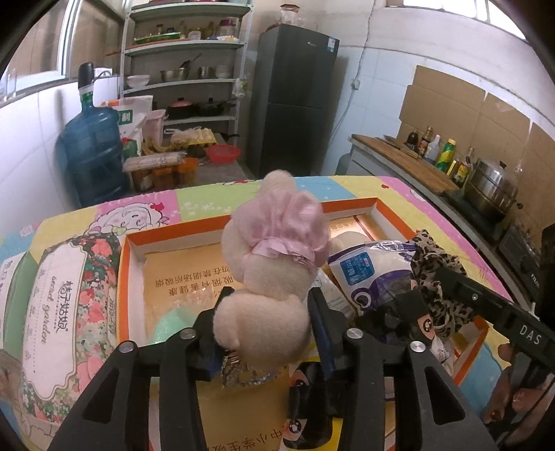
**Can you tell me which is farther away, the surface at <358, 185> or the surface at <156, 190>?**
the surface at <156, 190>

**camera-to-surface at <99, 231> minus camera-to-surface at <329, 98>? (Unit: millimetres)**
approximately -1372 millimeters

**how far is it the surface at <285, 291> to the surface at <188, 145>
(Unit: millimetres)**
approximately 1227 millimeters

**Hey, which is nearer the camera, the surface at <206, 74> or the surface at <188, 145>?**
the surface at <188, 145>

